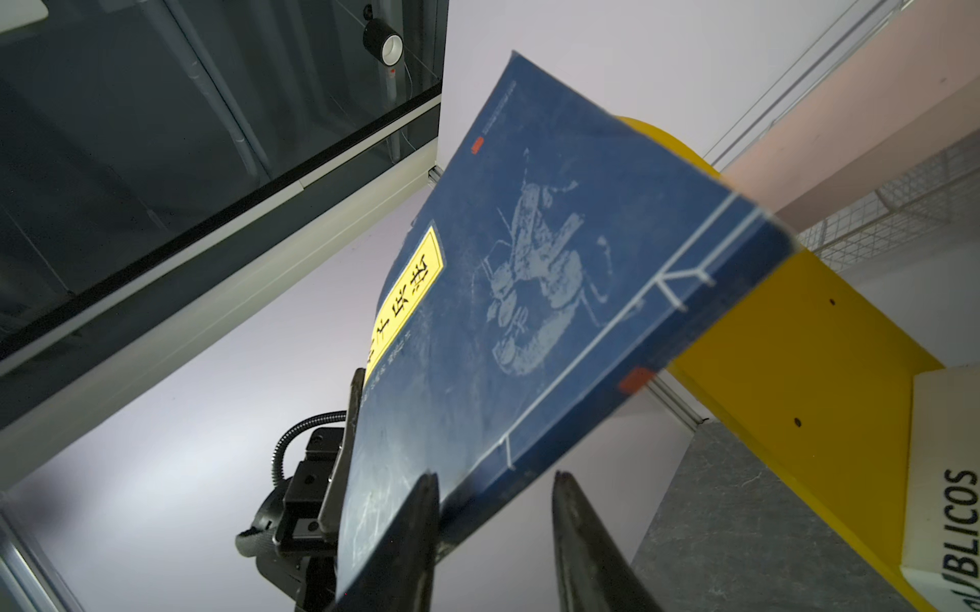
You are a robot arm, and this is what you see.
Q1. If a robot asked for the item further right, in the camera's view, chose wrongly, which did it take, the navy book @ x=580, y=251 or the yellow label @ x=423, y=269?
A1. the yellow label

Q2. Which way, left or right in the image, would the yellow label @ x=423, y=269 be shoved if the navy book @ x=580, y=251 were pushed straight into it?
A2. left

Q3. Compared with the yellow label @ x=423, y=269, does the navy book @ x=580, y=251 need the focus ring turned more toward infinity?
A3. no

